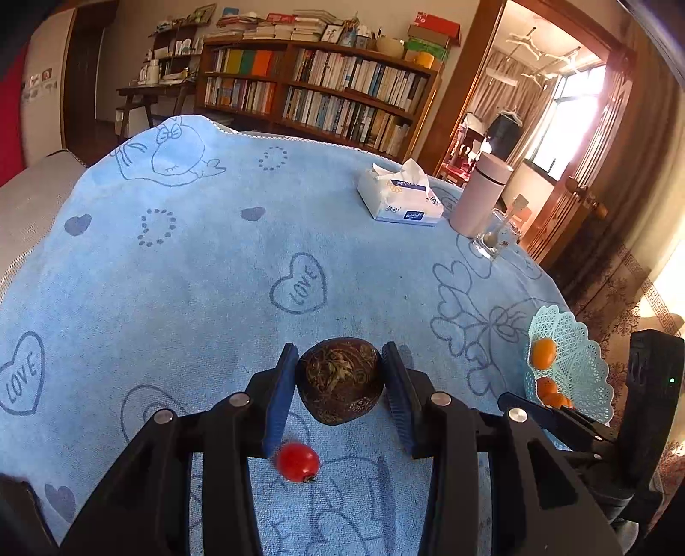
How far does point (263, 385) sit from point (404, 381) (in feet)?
0.164

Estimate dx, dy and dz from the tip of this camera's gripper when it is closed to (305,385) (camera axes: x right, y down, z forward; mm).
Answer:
(-15, 11, -21)

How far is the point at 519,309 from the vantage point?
1.154 feet

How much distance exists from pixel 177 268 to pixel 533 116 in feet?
16.918

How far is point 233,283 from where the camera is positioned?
242 mm

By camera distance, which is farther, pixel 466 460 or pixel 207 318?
pixel 207 318

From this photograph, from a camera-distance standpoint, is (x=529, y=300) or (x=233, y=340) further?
(x=529, y=300)

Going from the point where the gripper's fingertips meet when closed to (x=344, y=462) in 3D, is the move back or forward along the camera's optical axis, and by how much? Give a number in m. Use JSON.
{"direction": "forward", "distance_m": 0.033}

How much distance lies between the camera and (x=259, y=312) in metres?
0.231

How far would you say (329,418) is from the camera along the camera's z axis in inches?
4.18

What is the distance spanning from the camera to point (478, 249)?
431mm

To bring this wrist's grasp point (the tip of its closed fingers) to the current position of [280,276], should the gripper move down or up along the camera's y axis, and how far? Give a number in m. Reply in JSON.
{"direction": "up", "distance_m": 0.041}

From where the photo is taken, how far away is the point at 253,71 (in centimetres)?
123.5

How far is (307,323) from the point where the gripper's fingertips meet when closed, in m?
0.114

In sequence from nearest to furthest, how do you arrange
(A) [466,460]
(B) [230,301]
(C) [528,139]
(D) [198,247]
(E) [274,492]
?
(A) [466,460], (E) [274,492], (B) [230,301], (D) [198,247], (C) [528,139]

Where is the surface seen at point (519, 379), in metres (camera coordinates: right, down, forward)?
(0.223, 0.122, 0.258)

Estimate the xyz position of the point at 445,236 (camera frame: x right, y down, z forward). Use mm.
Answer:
(179, -78, 421)

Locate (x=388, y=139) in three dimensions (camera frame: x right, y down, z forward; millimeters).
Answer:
(249, -731, 1191)

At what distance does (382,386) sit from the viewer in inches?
4.47

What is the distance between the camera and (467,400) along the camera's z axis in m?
0.225

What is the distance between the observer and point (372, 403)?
0.111m

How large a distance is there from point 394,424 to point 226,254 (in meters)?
0.233

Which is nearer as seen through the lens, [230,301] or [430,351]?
[230,301]

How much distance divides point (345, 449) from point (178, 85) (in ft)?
7.175

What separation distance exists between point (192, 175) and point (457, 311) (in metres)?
0.423

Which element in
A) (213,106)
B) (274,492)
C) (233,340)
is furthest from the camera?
(213,106)

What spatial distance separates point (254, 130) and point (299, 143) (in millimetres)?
1355
